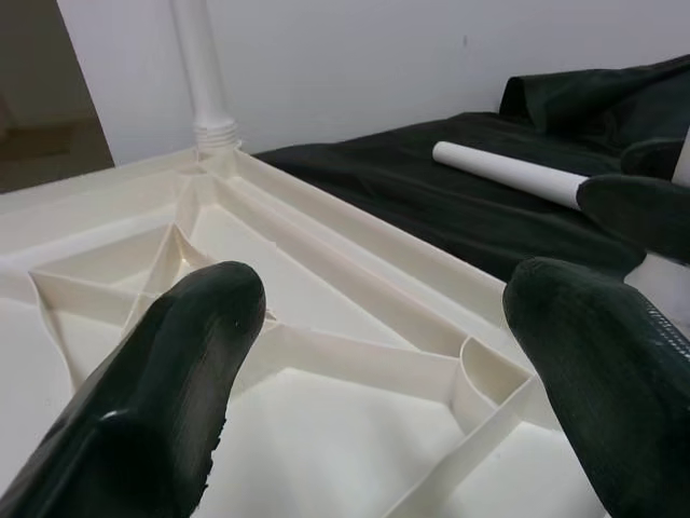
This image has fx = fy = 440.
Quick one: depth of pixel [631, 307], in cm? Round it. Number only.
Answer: 7
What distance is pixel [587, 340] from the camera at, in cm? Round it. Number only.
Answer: 7
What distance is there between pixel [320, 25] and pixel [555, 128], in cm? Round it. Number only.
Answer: 36
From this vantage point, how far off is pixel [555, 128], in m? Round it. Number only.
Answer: 0.63
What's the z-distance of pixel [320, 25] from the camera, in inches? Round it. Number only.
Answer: 21
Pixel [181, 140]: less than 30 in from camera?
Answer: yes
